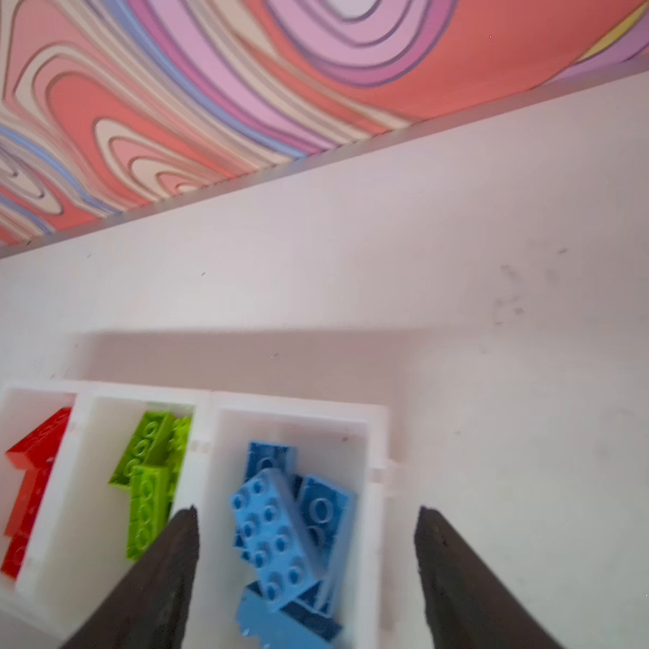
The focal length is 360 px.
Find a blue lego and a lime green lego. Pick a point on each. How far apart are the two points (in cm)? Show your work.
Blue lego: at (284, 555), depth ≈ 20.4 cm
Lime green lego: at (151, 478), depth ≈ 28.2 cm
Gap across the image ≈ 10.8 cm
Depth gap = 28.2 − 20.4 = 7.8 cm
Total distance = √(gap across the image² + depth gap²) = √(10.8² + 7.8²) = 13.3 cm
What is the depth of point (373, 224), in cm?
34.9
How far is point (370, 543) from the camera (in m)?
0.184
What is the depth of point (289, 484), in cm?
23.7
